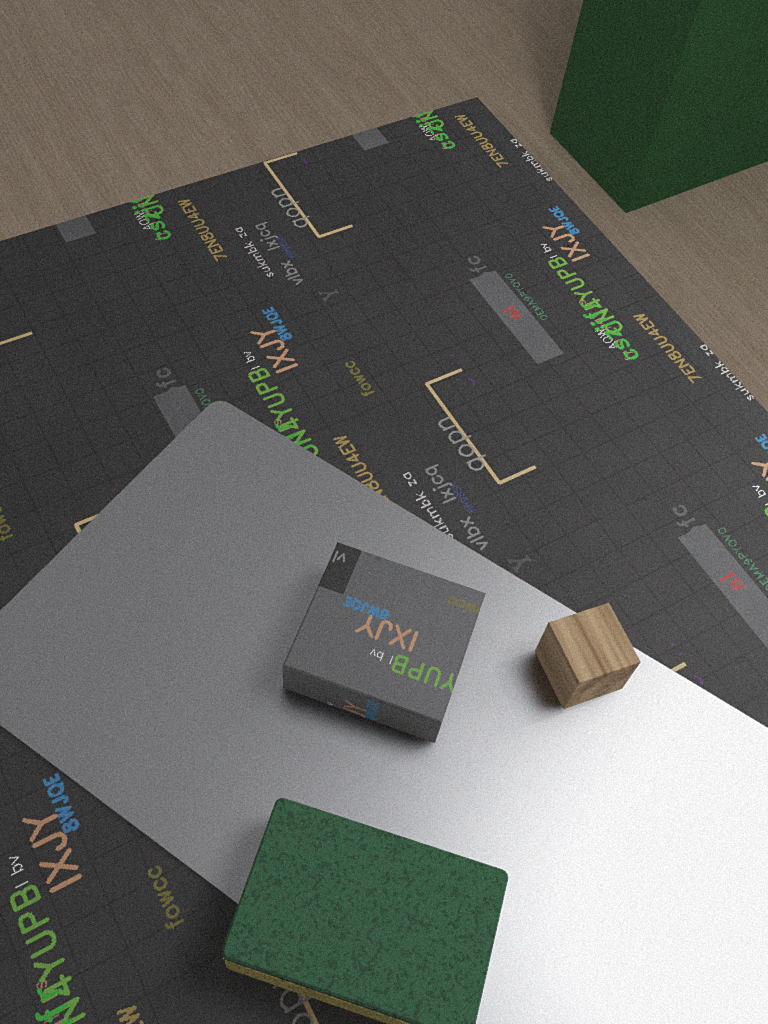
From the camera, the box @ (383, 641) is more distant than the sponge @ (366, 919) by 7.0cm.
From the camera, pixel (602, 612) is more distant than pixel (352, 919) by 8.2cm.
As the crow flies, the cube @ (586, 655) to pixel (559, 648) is 1.3cm.
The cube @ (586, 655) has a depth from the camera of 49.6cm.
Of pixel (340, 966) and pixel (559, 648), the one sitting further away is pixel (559, 648).
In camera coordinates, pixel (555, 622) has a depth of 50.5cm.
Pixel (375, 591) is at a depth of 51.3cm.
